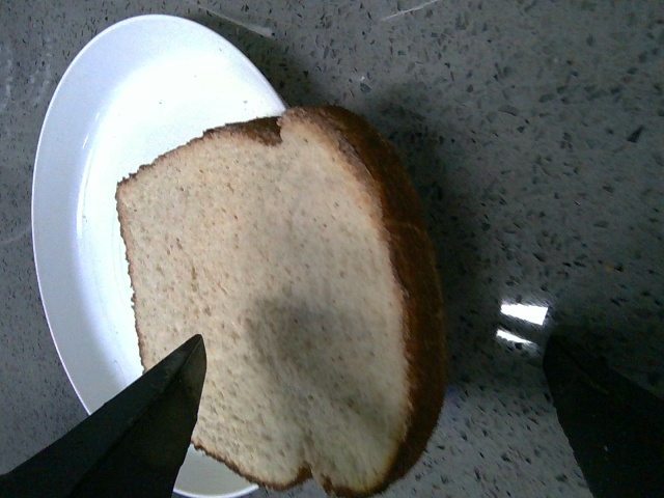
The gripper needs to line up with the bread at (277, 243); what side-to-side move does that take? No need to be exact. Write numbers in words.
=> left two centimetres
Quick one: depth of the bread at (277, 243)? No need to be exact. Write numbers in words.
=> ten centimetres
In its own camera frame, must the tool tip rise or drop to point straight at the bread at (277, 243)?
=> up
